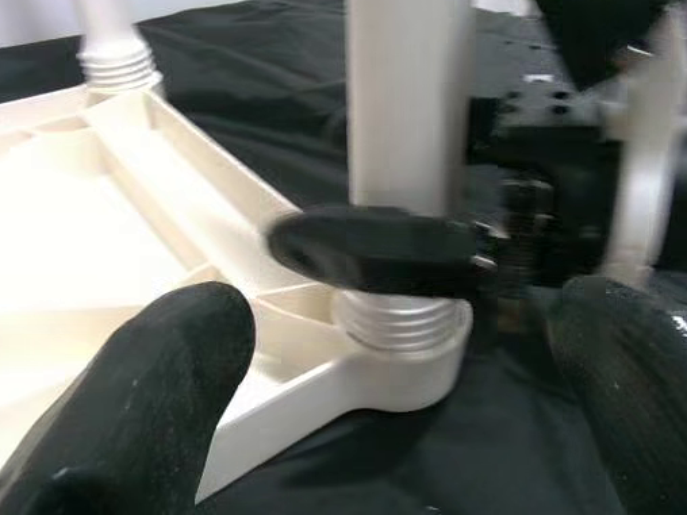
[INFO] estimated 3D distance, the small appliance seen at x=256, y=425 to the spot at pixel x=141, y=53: No small appliance visible
